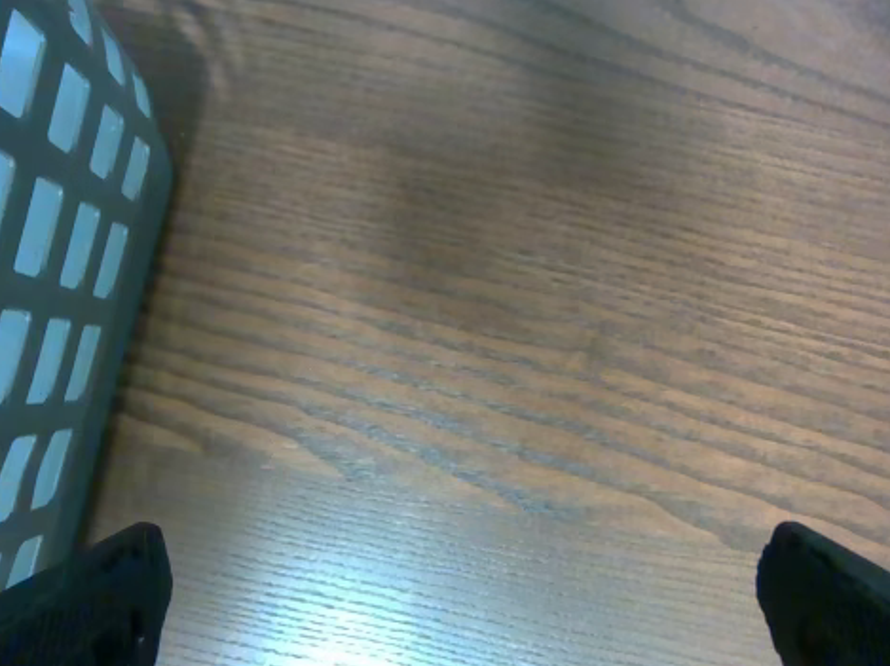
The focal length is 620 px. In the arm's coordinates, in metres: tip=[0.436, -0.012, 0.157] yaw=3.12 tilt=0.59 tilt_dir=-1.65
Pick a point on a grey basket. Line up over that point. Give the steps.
Grey basket: pixel (12, 164)
Spot straight below the gripper: (445, 472)
Gap right in the picture: about -0.108 m
Gap up in the picture: about 0.083 m
Picture right, in the arm's axes = (cos(yaw), sin(yaw)) = (cos(3.12), sin(3.12)) = (-1.000, 0.022)
Picture up, in the arm's axes = (-sin(yaw), cos(yaw)) = (-0.022, -1.000)
Move = gap right * picture right + gap up * picture up = -0.108 * (-1.000, 0.022) + 0.083 * (-0.022, -1.000) = (0.106, -0.085) m
Target = tip + move = (0.436, -0.012) + (0.106, -0.085) = (0.542, -0.097) m
Distance to move = sqrt(0.106^2 + (-0.085)^2) = 0.136 m
Lined up before the move (within 0.02 m)? 0.136 >= 0.02, so no
